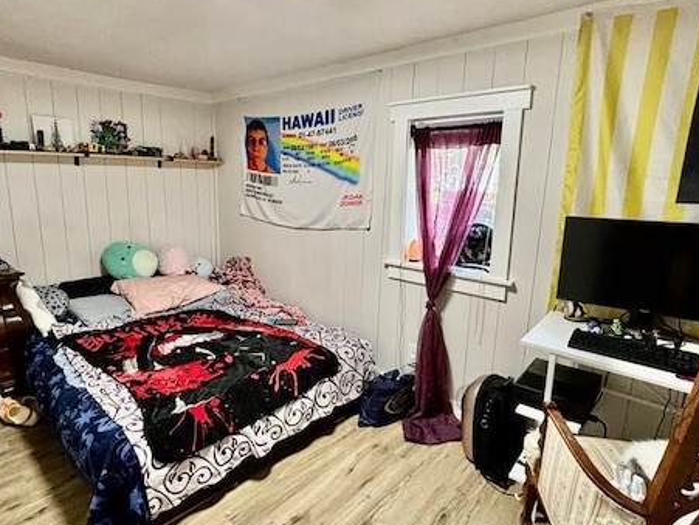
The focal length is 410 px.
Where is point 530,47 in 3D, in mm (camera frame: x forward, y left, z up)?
(2012, -891, 1068)

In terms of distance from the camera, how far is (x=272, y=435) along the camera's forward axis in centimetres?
207

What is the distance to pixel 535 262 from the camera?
7.08ft

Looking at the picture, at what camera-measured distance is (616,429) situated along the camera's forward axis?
82.4 inches

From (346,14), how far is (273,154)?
157 centimetres

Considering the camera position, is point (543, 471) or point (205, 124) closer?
point (543, 471)

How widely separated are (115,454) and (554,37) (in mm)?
2666

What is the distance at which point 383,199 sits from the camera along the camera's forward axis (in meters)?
2.69

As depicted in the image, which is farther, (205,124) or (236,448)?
(205,124)

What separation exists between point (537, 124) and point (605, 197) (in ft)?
1.58

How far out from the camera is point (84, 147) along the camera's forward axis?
2.96m

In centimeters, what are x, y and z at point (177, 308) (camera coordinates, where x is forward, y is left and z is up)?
(310, 134, -35)

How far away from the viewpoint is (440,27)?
6.73ft

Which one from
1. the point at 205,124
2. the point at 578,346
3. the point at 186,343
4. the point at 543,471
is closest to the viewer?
the point at 543,471

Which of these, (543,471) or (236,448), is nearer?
(543,471)

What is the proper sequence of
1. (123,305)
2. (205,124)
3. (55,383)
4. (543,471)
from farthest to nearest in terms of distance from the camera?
1. (205,124)
2. (123,305)
3. (55,383)
4. (543,471)

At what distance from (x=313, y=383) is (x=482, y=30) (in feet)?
6.88

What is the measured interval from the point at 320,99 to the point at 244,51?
0.65 meters

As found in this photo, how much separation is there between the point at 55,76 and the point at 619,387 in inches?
159

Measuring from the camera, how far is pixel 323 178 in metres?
2.98

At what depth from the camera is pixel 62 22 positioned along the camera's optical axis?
1.97 metres

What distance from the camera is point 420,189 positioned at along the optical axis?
248 centimetres

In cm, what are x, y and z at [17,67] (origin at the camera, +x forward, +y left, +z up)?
(266, 228, 134)
